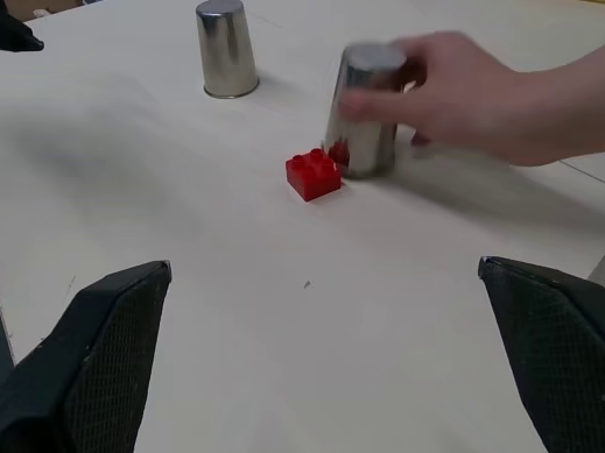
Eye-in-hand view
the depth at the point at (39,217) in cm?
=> approx. 33.2cm
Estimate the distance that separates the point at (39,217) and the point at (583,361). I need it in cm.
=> approx. 35.5cm
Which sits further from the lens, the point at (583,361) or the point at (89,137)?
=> the point at (89,137)
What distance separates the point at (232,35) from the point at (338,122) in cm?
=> approx. 16.7cm
